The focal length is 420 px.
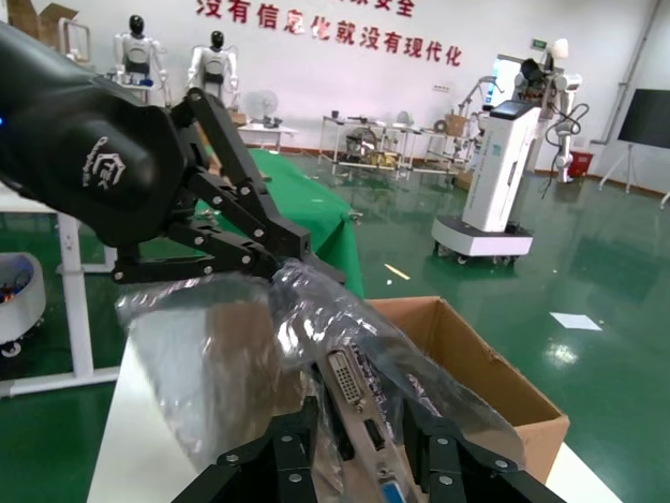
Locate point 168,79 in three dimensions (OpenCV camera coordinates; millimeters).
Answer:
(-2063, -2131, 5212)

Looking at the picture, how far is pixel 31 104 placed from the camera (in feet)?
0.638

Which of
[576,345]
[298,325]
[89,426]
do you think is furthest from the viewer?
[576,345]

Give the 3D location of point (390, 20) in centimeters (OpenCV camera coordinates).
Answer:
(77.0, -318.7, 577.7)

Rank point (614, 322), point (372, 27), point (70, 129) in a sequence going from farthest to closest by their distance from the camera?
point (372, 27) → point (614, 322) → point (70, 129)

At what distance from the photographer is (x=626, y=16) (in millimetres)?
6294

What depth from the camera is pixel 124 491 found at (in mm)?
443

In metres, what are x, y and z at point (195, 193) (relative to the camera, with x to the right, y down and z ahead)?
(-0.071, -0.029, 0.214)

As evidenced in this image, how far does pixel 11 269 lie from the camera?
1710 mm

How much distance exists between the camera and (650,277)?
3.383 m

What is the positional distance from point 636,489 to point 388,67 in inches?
225.70

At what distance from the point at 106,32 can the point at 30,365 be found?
4626mm

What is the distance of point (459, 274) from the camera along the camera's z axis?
296.3 cm

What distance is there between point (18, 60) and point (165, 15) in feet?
19.079

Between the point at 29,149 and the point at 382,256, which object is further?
the point at 382,256

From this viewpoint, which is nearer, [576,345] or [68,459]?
[68,459]

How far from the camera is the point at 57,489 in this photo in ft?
3.826

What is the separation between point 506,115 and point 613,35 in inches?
210.33

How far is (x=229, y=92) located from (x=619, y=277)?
4489 millimetres

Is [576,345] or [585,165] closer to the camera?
[576,345]

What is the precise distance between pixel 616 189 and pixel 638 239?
9.282ft

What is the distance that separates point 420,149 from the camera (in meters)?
6.166

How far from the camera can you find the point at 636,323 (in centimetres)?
260.0
